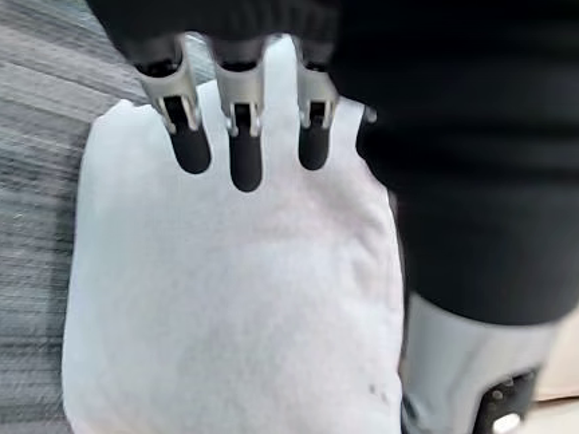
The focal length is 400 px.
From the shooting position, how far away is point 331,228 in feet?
0.954

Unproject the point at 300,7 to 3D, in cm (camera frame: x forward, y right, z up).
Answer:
(7.0, 0.2, 3.4)

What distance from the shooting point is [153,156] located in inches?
14.60

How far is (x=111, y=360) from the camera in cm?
35.2

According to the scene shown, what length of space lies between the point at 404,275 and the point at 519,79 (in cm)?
3.8

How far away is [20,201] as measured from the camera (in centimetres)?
44.8

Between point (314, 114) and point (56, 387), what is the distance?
0.446 meters

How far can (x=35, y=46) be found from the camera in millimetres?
490

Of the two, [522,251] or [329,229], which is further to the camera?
[329,229]

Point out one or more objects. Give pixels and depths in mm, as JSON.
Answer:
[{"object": "cushion", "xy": [229, 338], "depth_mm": 292}]

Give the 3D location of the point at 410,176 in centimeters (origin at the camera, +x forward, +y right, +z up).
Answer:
(6.4, 1.9, 0.6)

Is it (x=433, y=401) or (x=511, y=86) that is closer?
(x=511, y=86)

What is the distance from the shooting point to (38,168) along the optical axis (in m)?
0.464

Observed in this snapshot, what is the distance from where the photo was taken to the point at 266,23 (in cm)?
7.6

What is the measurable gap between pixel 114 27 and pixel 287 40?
255 mm

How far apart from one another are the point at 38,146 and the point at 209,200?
0.278 meters

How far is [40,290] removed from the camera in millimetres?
442

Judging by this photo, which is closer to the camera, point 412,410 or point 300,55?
point 412,410
